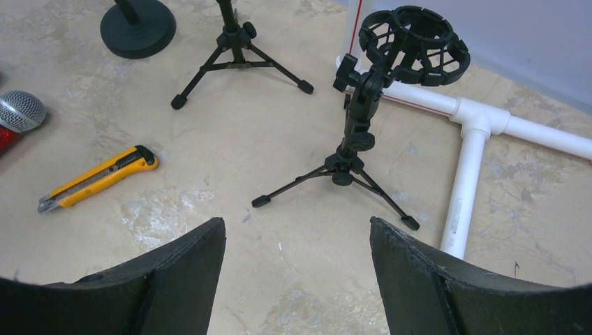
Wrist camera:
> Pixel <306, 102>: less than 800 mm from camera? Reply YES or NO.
YES
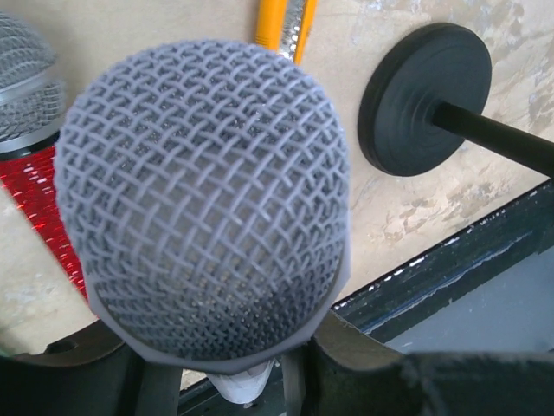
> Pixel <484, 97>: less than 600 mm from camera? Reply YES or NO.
YES
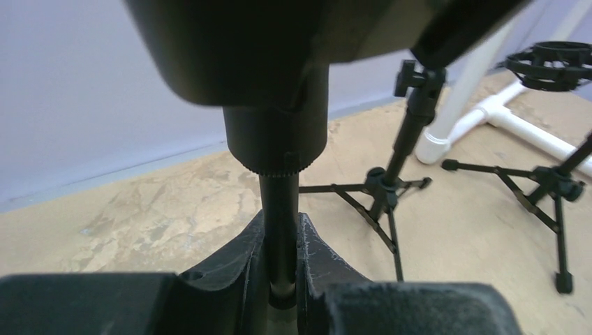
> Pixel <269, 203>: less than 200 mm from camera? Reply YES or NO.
YES
